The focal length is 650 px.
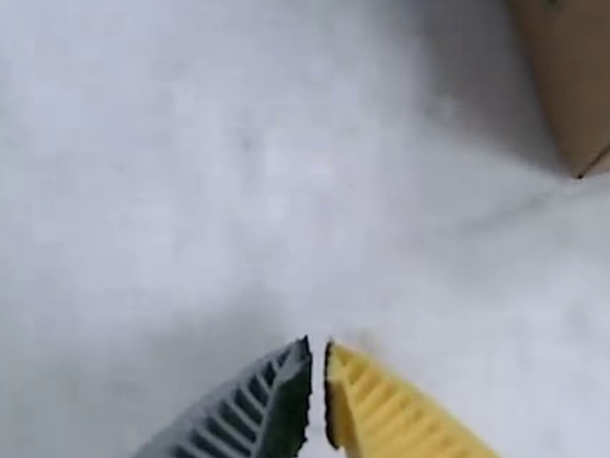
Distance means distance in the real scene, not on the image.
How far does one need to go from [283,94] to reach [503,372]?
96 millimetres

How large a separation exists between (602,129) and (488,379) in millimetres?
66

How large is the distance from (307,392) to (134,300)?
0.205 ft

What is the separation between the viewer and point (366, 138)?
0.18m

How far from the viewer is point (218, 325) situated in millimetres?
166

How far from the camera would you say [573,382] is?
156 mm

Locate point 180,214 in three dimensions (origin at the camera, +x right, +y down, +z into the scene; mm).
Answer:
(-33, -4, 175)

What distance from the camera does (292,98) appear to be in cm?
18.3

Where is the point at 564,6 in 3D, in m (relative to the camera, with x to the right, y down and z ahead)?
(0.060, -0.052, 0.147)

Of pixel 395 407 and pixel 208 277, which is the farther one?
pixel 208 277

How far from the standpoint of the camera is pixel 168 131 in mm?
182

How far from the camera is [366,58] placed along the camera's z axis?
0.18m

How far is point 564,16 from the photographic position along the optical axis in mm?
149

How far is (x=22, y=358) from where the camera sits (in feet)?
0.55

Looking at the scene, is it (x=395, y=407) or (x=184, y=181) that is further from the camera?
(x=184, y=181)

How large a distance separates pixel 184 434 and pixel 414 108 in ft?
0.37

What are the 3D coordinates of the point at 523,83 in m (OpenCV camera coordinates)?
(0.061, -0.041, 0.179)

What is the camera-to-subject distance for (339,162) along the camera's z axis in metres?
0.18

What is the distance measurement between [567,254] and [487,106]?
0.05m

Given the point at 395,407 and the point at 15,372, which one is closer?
the point at 395,407

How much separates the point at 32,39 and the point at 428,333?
0.457ft
